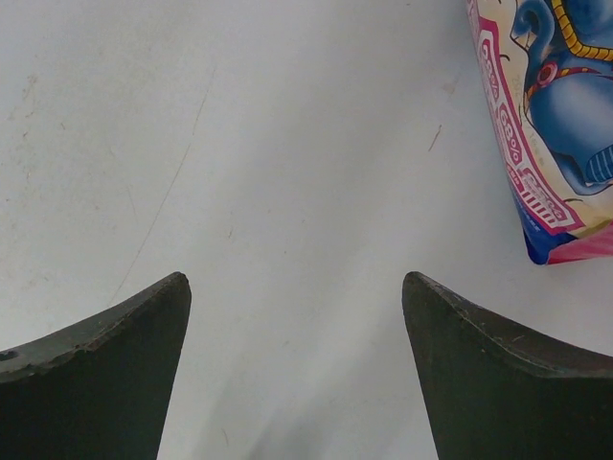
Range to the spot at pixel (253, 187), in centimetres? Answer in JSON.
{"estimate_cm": 36.2}
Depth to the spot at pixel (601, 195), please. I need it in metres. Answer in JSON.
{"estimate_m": 0.219}
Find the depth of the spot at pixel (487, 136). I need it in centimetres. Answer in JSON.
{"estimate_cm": 35.8}
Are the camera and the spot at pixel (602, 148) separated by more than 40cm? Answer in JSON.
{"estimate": false}
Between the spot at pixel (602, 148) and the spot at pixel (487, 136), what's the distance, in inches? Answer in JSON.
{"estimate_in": 6.3}
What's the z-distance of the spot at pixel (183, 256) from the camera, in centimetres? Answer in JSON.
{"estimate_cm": 36.0}
